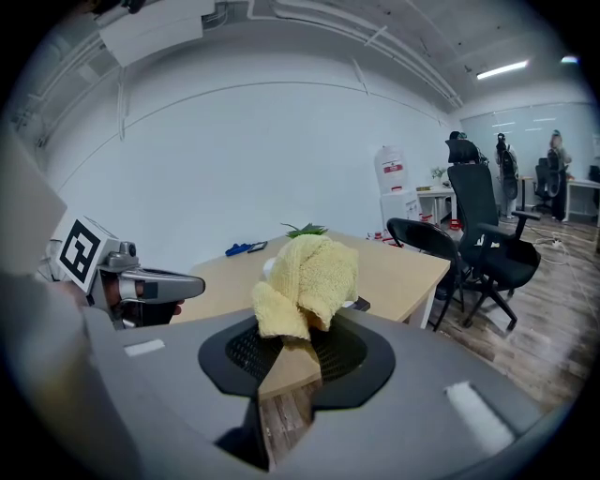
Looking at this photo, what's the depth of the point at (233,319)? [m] 0.071 m
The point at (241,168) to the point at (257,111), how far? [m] 0.526 m
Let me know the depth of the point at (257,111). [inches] 36.0 in
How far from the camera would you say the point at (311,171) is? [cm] 115.2 cm
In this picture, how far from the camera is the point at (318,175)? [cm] 117.7 cm
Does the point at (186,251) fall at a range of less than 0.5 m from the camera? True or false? False
